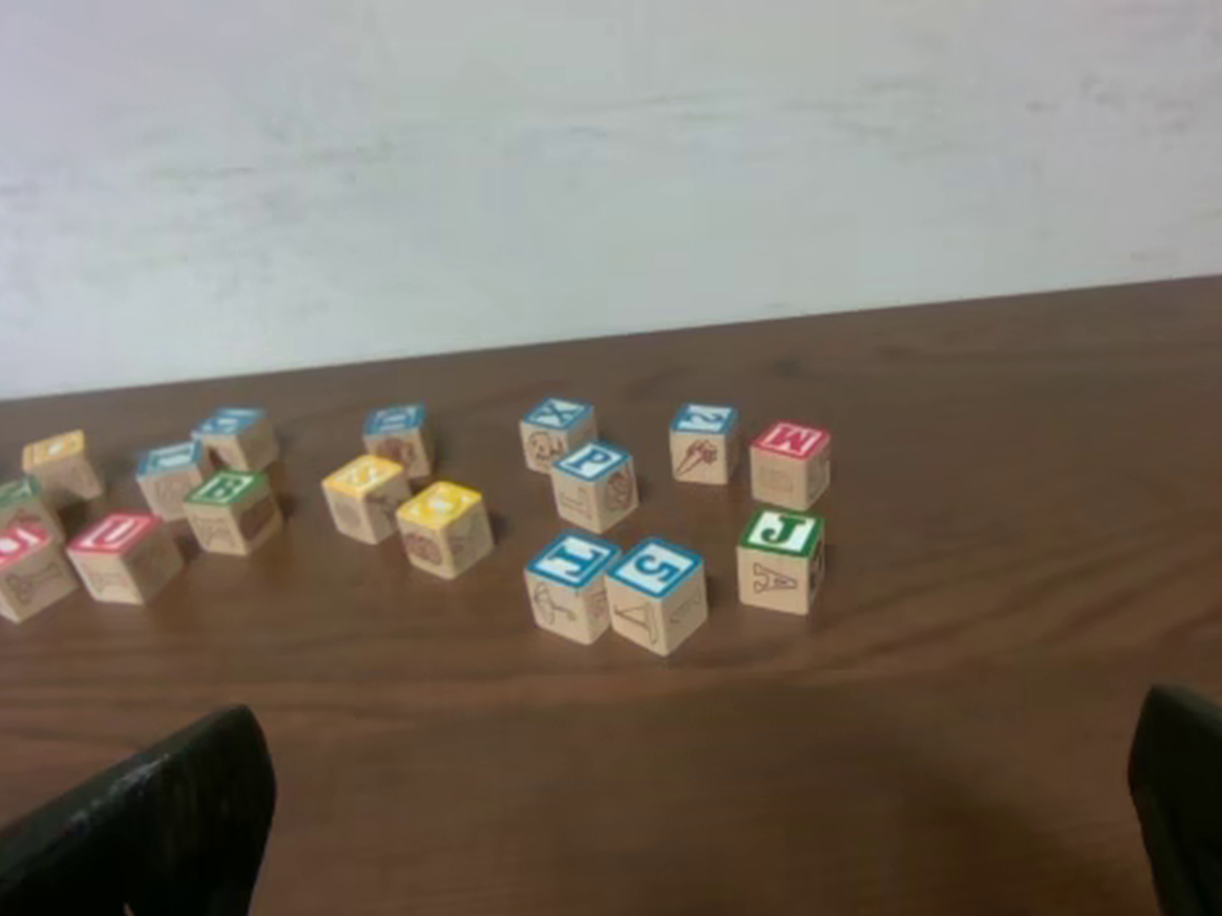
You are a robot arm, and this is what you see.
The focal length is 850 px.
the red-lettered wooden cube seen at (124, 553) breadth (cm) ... 4.1
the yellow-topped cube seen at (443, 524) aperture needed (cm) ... 3.9
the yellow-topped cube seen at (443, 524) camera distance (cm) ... 37.7
